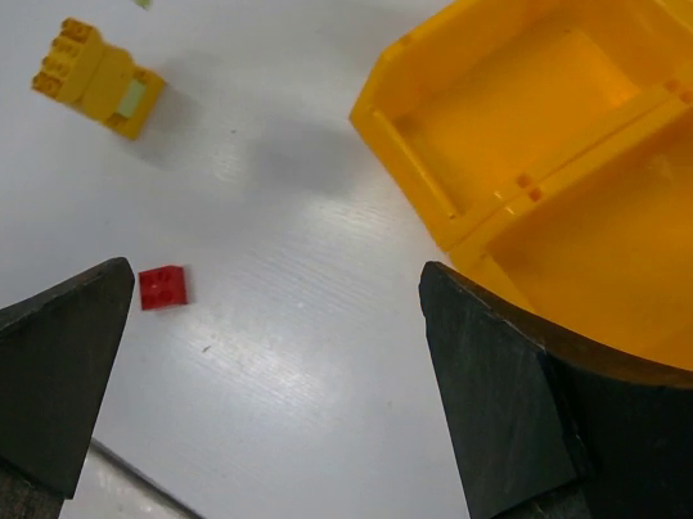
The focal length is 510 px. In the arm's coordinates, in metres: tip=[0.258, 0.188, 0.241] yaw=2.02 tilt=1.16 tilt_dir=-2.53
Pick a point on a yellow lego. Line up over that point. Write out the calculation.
Yellow lego: at (89, 75)
Spot straight below the gripper: (394, 311)
Error right in the image ≈ -0.212 m
Error up in the image ≈ 0.177 m
Image right, in the arm's axes = (cos(yaw), sin(yaw)) = (cos(2.02), sin(2.02)) = (-0.434, 0.901)
Image up, in the arm's axes = (-sin(yaw), cos(yaw)) = (-0.901, -0.434)
Move = error right × image right + error up × image up = -0.212 × (-0.434, 0.901) + 0.177 × (-0.901, -0.434) = (-0.067, -0.268) m
Target = tip + move = (0.258, 0.188) + (-0.067, -0.268) = (0.191, -0.080) m
Distance to move = √((-0.067)² + (-0.268)²) = 0.276 m
Already lined up (within 0.02 m)? 0.276 ≥ 0.02, so no
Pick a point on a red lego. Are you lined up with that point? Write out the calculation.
Red lego: at (162, 288)
Spot straight below the gripper: (394, 311)
Error right in the image ≈ -0.180 m
Error up in the image ≈ 0.019 m
Image right, in the arm's axes = (cos(yaw), sin(yaw)) = (cos(2.02), sin(2.02)) = (-0.434, 0.901)
Image up, in the arm's axes = (-sin(yaw), cos(yaw)) = (-0.901, -0.434)
Move = error right × image right + error up × image up = -0.180 × (-0.434, 0.901) + 0.019 × (-0.901, -0.434) = (0.061, -0.170) m
Target = tip + move = (0.258, 0.188) + (0.061, -0.170) = (0.319, 0.018) m
Distance to move = √(0.061² + (-0.170)²) = 0.181 m
Lined up (within 0.02 m)? 0.181 ≥ 0.02, so no
